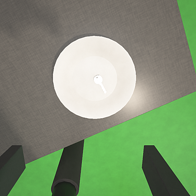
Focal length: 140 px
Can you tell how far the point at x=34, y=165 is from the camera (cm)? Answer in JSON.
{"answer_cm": 123.5}
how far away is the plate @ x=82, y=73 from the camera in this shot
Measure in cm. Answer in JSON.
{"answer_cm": 37.6}
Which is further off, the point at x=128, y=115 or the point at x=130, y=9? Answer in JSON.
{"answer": "point at x=128, y=115"}
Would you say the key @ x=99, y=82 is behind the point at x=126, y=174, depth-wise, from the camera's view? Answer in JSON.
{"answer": false}
